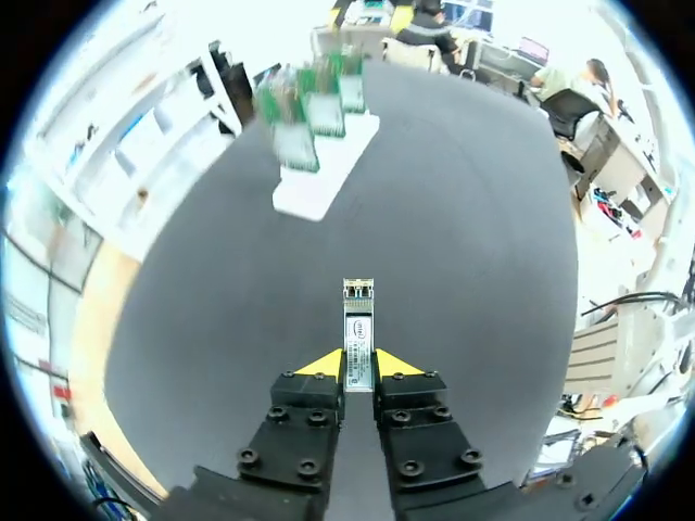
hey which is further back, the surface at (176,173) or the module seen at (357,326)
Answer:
The surface at (176,173).
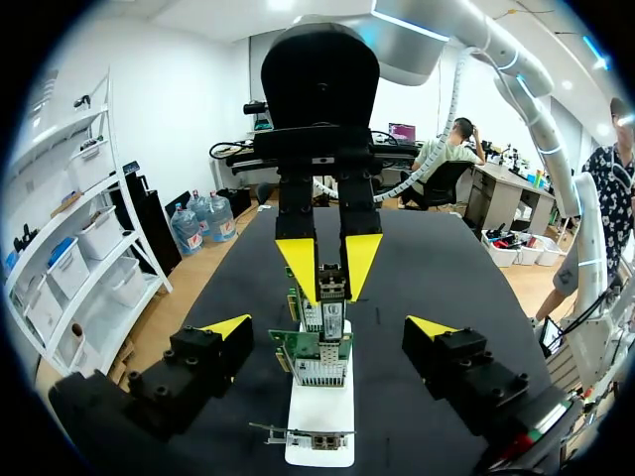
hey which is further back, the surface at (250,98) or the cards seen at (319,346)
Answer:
The surface at (250,98).
